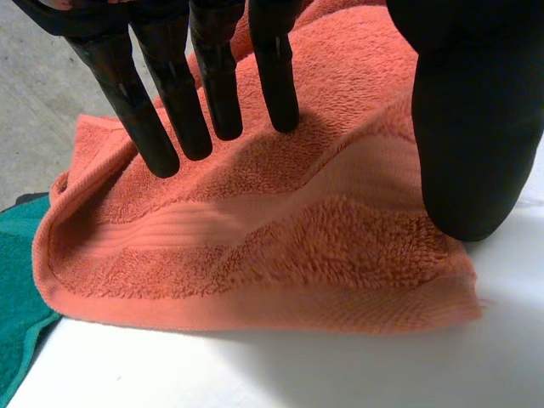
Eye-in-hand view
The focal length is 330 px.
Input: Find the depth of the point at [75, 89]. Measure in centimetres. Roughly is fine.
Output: 60cm
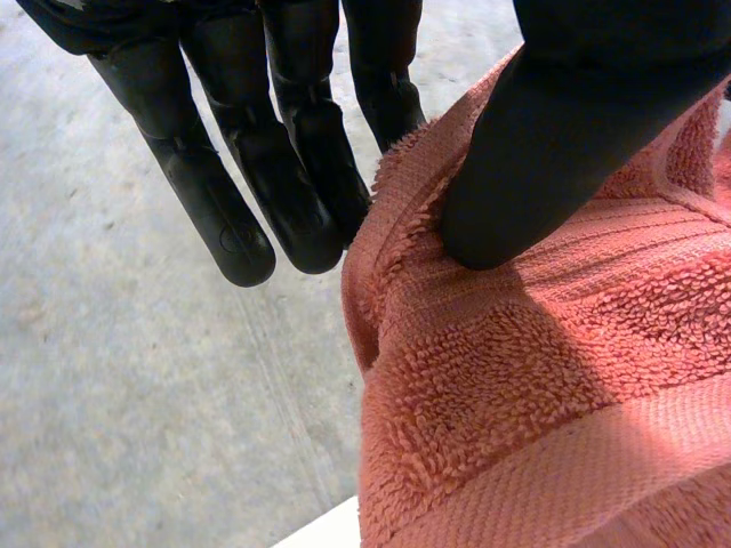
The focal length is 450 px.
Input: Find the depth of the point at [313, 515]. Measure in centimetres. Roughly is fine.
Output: 65cm
